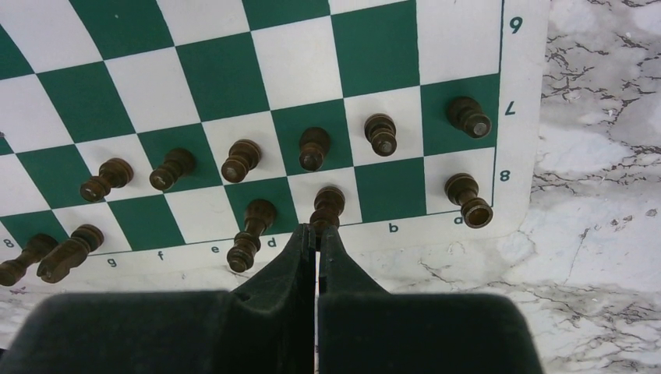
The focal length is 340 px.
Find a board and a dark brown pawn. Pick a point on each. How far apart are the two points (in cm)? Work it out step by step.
Board: at (139, 78), depth ≈ 16.4 cm
Dark brown pawn: at (115, 171), depth ≈ 18.0 cm
Offset across the image ≈ 5.0 cm
Depth offset = 18.0 - 16.4 = 1.6 cm
Total distance = sqrt(offset across the image^2 + depth offset^2) = sqrt(5.0^2 + 1.6^2) = 5.2 cm
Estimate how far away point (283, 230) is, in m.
0.204
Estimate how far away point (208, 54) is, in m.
0.158
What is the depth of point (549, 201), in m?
0.190
